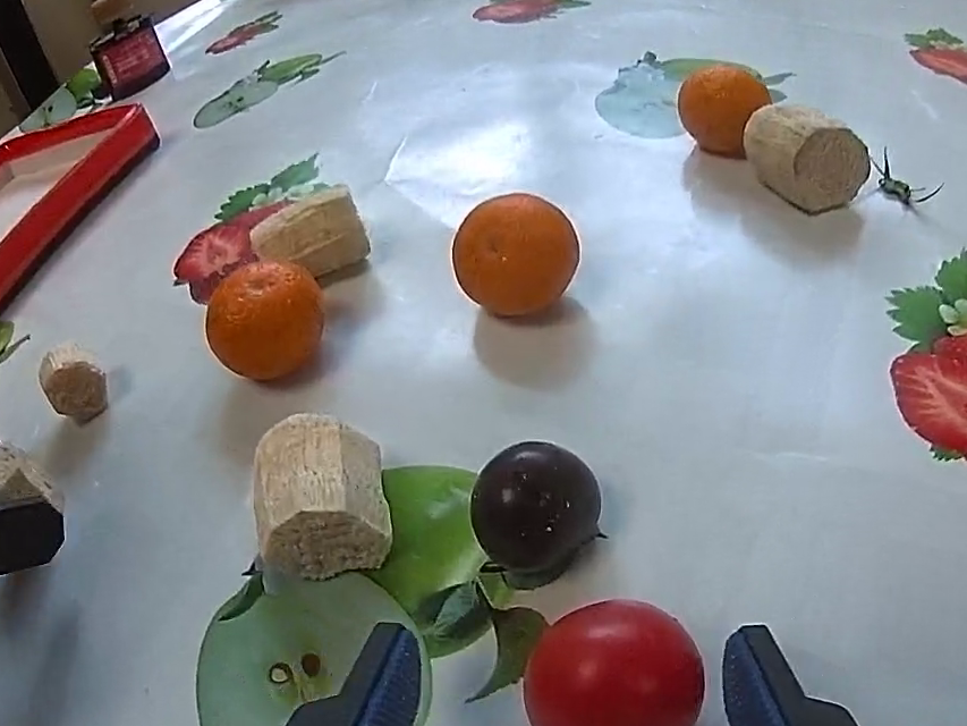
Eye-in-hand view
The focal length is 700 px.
Answer: to be horizontally centred in the photo, the small red box near (126, 50) moves right.
For the dark plum near (536, 504) to get to the small red box near (126, 50), it must be dragged across the image to the left.
To place the red tomato near (616, 683) at the small red box near (126, 50), the robot would have to move it horizontally to the left in the image.
Toward the red tomato near (616, 683), the dark plum near (536, 504) must move in the image in this vertical direction: down.
toward the small red box near (126, 50), the camera-relative depth direction for the dark plum near (536, 504): farther
Pushing the red tomato near (616, 683) to the small red box near (126, 50) moves it, in depth from the camera, farther
